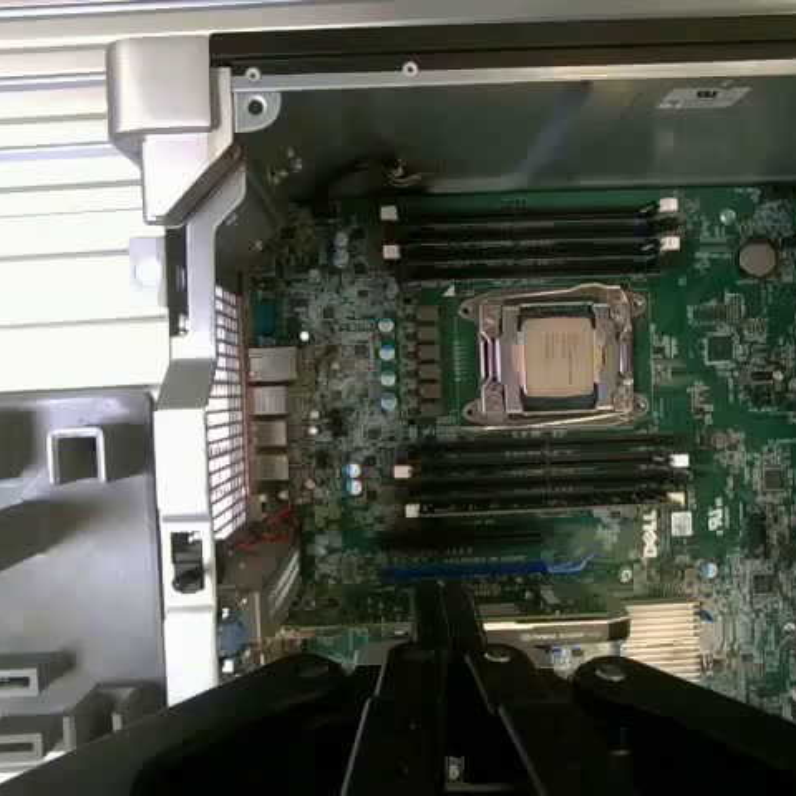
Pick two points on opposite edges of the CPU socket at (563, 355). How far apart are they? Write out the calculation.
Real size ≈ 8.3 cm
Edges: (480, 355), (632, 355)
Apparent size = 632 - 480 = 152 px
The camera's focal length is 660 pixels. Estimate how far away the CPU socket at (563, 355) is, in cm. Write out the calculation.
Depth = focal length · real size / apparent size = 660 · 8.3 / 152 = 36.0 cm
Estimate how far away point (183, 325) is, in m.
0.223
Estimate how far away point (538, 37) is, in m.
0.214
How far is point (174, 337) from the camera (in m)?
0.223
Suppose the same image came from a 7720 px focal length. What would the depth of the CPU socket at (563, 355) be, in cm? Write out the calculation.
Depth = focal length · real size / apparent size = 7720 · 8.3 / 152 = 421.6 cm
